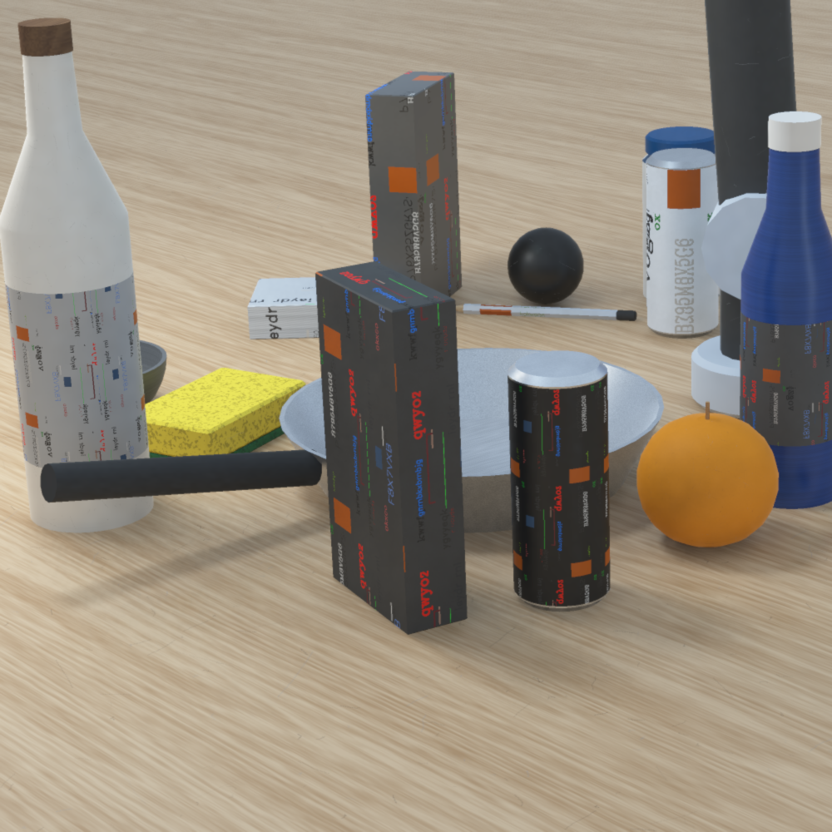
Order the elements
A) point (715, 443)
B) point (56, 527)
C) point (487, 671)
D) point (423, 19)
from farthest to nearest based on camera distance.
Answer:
1. point (423, 19)
2. point (56, 527)
3. point (715, 443)
4. point (487, 671)

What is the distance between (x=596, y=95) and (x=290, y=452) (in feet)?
4.200

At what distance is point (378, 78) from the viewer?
2.641 m

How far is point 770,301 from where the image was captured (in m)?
1.272

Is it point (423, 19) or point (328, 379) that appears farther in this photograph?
point (423, 19)

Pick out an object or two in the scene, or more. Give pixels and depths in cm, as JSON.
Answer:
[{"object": "can", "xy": [680, 242], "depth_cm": 160.3}, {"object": "bottle", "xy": [70, 294], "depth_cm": 127.3}]

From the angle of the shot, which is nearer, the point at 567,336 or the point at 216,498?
the point at 216,498

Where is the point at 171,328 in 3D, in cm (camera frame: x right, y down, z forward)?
(-19.0, -6.8, 171.1)

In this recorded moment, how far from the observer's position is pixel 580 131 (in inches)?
91.14

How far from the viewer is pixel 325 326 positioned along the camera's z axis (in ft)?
3.883

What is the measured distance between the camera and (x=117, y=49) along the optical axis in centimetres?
290.8

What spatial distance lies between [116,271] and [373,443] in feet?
0.729

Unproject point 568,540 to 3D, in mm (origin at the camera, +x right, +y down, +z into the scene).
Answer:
(81, 66, 1169)

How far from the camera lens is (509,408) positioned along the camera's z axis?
45.94 inches

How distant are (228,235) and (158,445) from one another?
1.897ft

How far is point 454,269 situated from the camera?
69.38 inches

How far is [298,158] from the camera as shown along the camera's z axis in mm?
2252

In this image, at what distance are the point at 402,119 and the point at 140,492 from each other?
1.666ft
